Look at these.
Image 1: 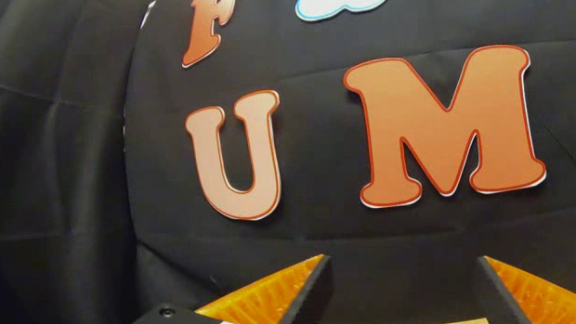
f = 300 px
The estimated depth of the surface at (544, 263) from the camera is 43.1 cm.
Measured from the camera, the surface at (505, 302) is 7.9 cm away.
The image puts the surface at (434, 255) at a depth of 53.4 cm.
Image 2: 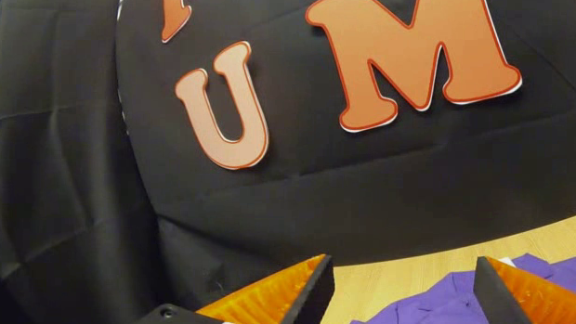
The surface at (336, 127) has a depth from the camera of 62.3 cm.
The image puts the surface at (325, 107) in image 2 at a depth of 61.8 cm.
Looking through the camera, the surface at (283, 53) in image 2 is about 62.1 cm away.
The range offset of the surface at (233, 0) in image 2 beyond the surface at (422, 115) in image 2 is 12.4 cm.
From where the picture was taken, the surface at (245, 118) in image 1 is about 69.0 cm away.
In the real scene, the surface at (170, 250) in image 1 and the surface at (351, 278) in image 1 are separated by 55.8 cm, point to point.
